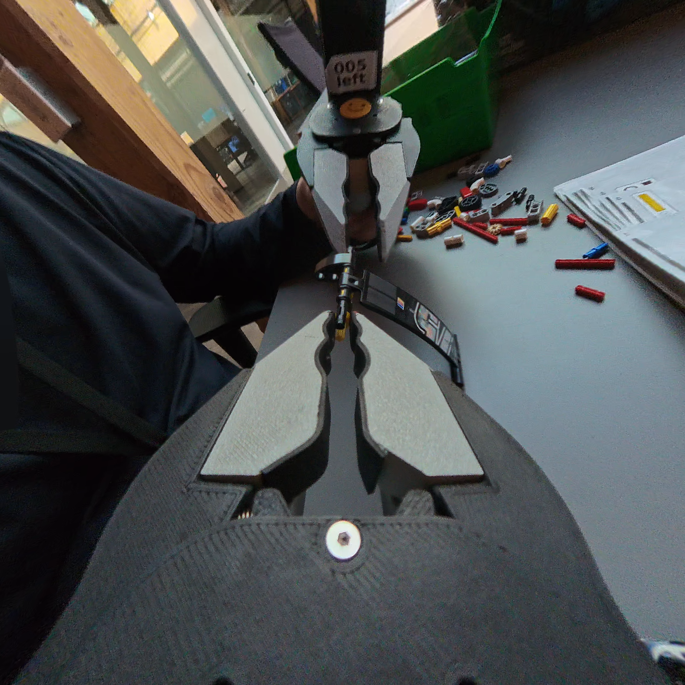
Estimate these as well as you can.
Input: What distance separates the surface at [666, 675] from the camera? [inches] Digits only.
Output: 3.2
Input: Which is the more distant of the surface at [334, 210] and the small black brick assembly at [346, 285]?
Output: surface at [334, 210]
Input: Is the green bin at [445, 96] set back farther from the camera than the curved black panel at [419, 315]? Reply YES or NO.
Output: YES
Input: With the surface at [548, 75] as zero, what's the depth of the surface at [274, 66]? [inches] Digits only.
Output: 169.7
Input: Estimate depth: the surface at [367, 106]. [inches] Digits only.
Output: 9.2
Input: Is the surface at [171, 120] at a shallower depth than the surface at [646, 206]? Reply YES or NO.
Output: NO
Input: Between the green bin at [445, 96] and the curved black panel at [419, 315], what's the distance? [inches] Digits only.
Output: 12.0
